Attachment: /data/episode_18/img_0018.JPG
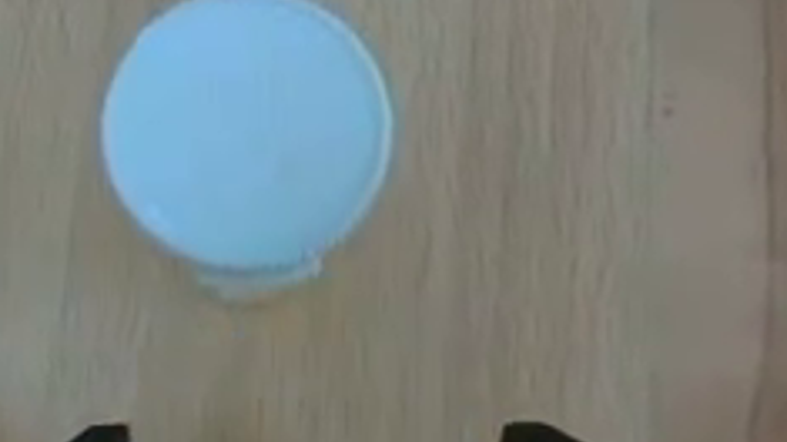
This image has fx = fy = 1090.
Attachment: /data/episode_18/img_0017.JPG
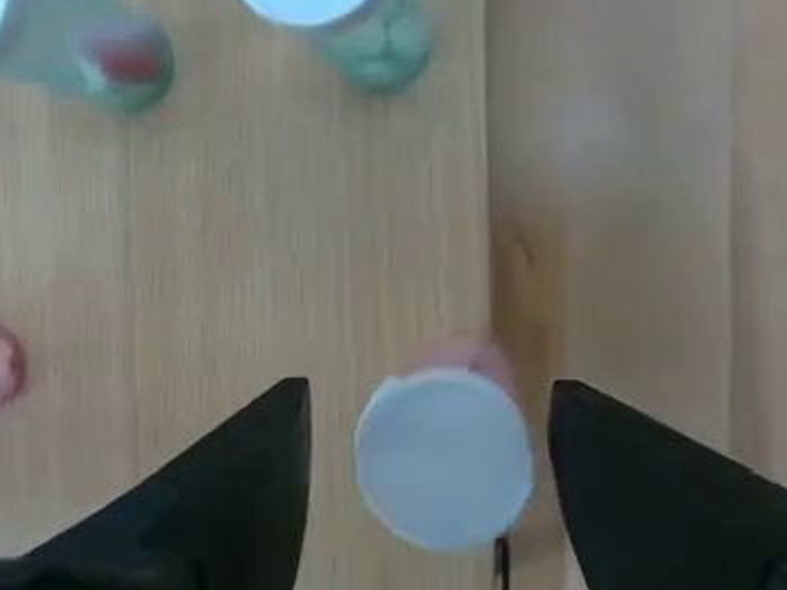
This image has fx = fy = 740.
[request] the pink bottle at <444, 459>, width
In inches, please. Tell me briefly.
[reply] About 1.0 in across.
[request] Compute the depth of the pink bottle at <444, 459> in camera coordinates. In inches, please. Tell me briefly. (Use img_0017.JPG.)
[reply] 4.2 in from the camera.
